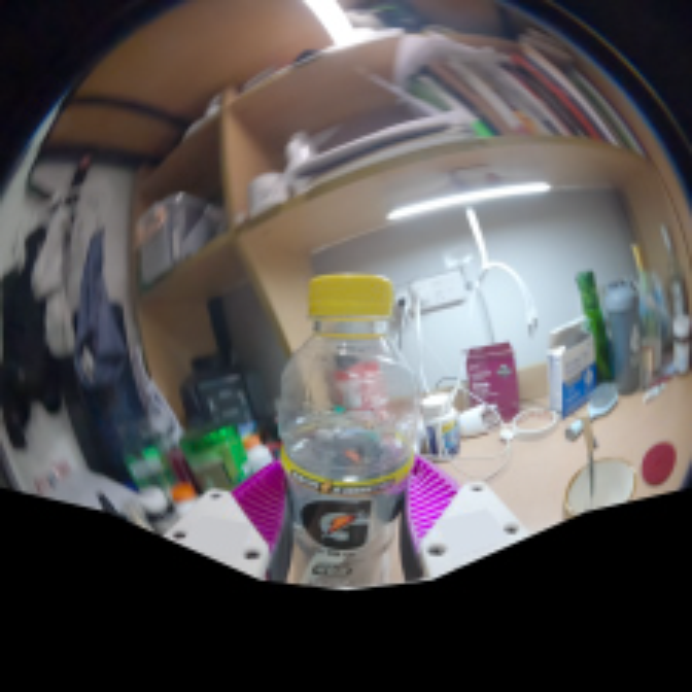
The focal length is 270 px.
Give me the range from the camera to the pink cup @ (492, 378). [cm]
The camera is 47.3 cm from the pink cup @ (492, 378).
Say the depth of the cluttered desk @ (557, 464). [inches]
The depth is 10.5 in.
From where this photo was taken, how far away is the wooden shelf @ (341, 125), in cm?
It's 57.0 cm away.
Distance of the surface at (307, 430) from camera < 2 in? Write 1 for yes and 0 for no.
0
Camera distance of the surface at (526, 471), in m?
0.297 m from the camera.
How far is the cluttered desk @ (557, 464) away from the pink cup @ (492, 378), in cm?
About 23.4 cm, straight-line.
